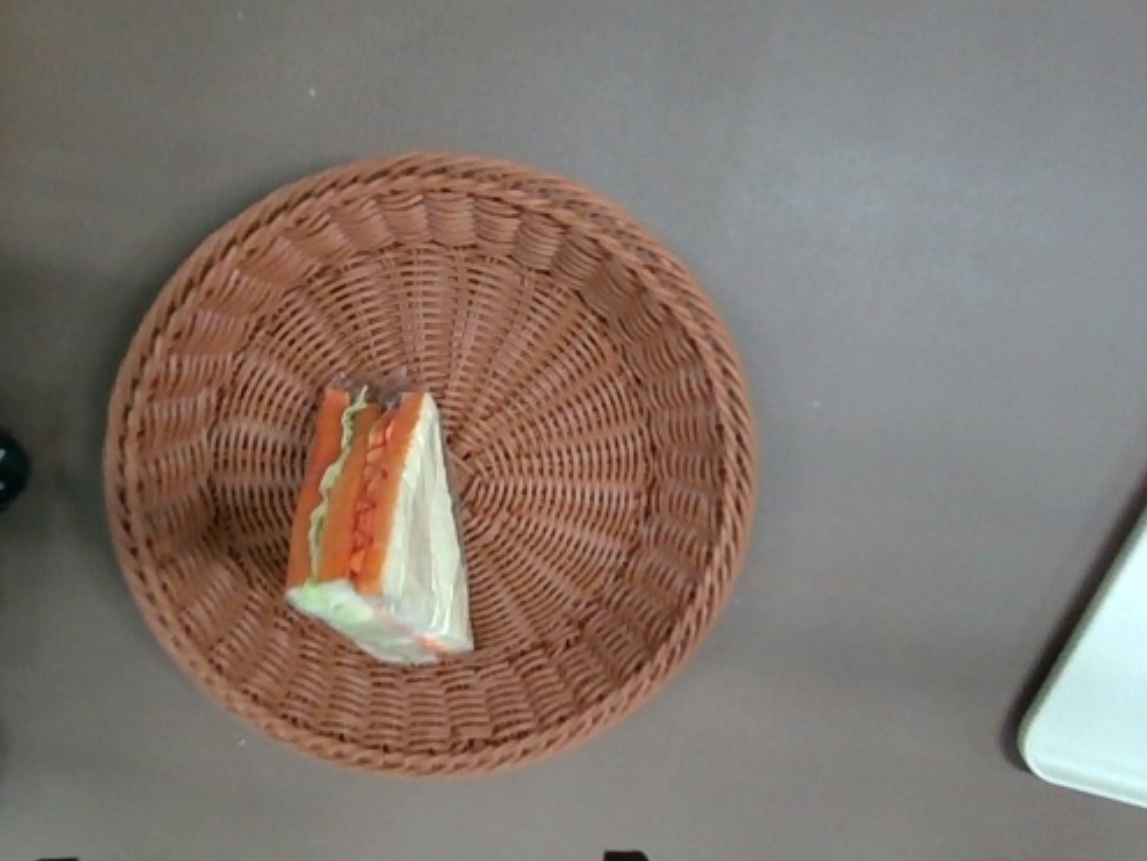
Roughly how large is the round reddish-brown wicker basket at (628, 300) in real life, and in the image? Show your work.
Actual span ≈ 29.0 cm
Edge pixels: (103, 466), (755, 466)
Span in pixels = 755 − 103 = 652 px
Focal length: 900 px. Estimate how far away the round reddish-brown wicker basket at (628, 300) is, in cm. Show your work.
Distance = focal length × actual span / span in pixels = 900 × 29.0 / 652 = 40.0 cm
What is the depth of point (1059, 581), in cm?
50.1
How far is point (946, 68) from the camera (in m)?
0.411
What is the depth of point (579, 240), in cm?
38.1
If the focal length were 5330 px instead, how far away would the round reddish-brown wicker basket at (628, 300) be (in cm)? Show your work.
Distance = focal length × actual span / span in pixels = 5330 × 29.0 / 652 = 237.1 cm
